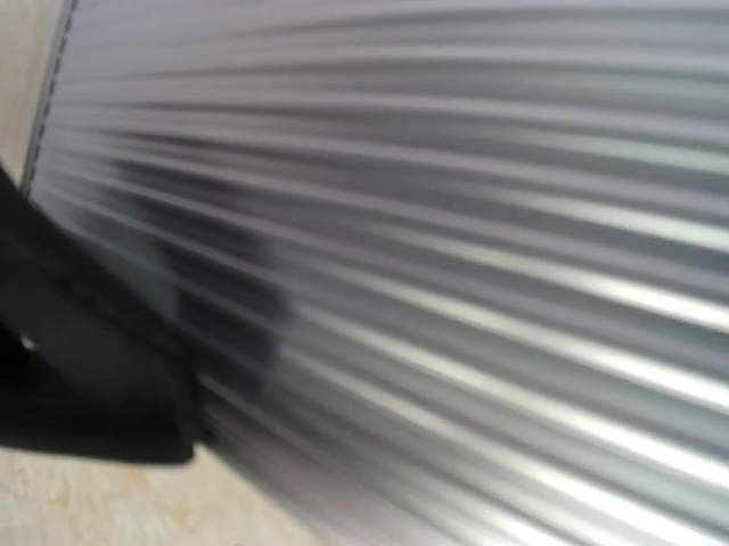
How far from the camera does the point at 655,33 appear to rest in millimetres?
37

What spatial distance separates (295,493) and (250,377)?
0.043ft

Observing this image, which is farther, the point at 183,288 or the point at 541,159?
the point at 183,288

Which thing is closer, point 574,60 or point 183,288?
point 574,60

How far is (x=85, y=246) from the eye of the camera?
0.093 m

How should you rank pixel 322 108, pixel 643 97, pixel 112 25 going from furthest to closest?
pixel 112 25 > pixel 322 108 > pixel 643 97

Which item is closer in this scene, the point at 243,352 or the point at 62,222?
the point at 243,352

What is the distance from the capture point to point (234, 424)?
6.1cm

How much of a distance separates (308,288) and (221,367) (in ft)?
0.052

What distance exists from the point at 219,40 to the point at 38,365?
59 mm

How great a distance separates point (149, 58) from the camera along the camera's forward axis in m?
0.085

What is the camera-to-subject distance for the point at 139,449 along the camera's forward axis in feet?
0.210

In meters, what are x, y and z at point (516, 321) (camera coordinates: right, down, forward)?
(0.012, 0.004, 0.043)

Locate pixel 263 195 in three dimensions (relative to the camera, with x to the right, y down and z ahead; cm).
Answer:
(-1.0, -0.8, 6.2)

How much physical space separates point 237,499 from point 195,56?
12.5cm

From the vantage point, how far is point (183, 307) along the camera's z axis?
0.229 ft

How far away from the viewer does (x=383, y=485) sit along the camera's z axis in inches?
1.95

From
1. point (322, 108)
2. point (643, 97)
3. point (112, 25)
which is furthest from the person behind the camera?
point (112, 25)

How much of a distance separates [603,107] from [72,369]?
0.197ft

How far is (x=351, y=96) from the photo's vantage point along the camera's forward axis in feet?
0.182

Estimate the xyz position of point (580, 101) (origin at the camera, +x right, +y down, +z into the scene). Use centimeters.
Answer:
(1.6, -1.3, 4.0)

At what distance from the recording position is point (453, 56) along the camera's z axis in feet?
0.157

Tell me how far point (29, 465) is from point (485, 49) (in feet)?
1.046
